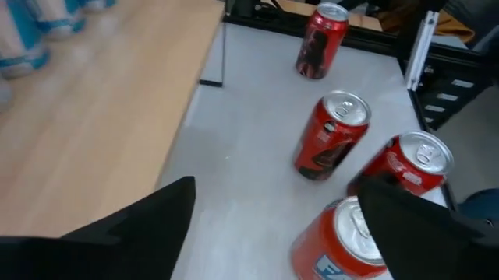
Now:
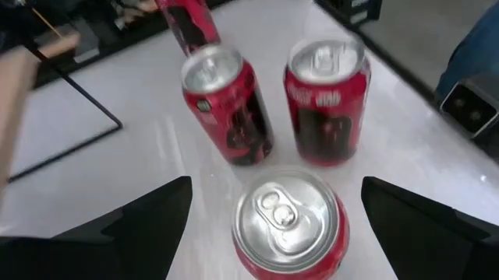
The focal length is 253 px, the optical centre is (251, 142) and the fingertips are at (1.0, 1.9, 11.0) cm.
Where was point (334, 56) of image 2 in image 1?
[431, 154]
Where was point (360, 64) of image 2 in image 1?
[444, 172]
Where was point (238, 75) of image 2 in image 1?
[362, 125]
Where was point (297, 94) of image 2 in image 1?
[394, 161]
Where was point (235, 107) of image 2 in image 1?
[345, 141]
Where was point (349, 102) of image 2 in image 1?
[421, 187]
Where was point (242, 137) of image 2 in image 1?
[327, 160]
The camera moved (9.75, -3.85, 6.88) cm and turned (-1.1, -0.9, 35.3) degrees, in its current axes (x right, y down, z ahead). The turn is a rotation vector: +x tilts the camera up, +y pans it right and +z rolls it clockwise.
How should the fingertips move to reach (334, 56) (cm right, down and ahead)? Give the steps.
Same point in image 1: (431, 154)
Lens distortion: small
Without the rotation = (431, 154) rotated by (1.1, 0.9, -35.3) degrees = (409, 41)
Parallax in x = 409 - 334 = 75 px
Pixels from centre = 409 - 251 = 158 px
Depth = (focal length × move right - pixels from centre × move ahead) / parallax = (253 × 9.75 - 158 × 6.88) / 75 = (2466.75 - 1087.04) / 75 = 1379.71 / 75 = 18.4 cm
Right of the camera = (x - centre x) × depth / focal length = (334 - 251) × 18.4 / 253 = 6.0 cm
Down from the camera = (y - centre y) × depth / focal length = (56 - 142) × 18.4 / 253 = -6.3 cm
From the fingertips = (right, down, depth) - fingertips = (6.0, -6.3, 18.4) - (1.0, 1.9, 11.0) = (5.0, -8.2, 7.4) cm
Between the fingers? no
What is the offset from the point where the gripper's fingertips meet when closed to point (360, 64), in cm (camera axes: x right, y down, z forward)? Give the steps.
Same point in image 1: (444, 172)
Lens distortion: small
Without the rotation = (444, 172) rotated by (1.1, 0.9, -35.3) degrees = (431, 48)
Parallax in x = 431 - 360 = 71 px
Pixels from centre = 431 - 251 = 180 px
Depth = (focal length × move right - pixels from centre × move ahead) / parallax = (253 × 9.75 - 180 × 6.88) / 71 = (2466.75 - 1238.4) / 71 = 1228.35 / 71 = 17.3 cm
Right of the camera = (x - centre x) × depth / focal length = (360 - 251) × 17.3 / 253 = 7.5 cm
Down from the camera = (y - centre y) × depth / focal length = (64 - 142) × 17.3 / 253 = -5.3 cm
From the fingertips = (right, down, depth) - fingertips = (7.5, -5.3, 17.3) - (1.0, 1.9, 11.0) = (6.5, -7.2, 6.3) cm
Between the fingers? no
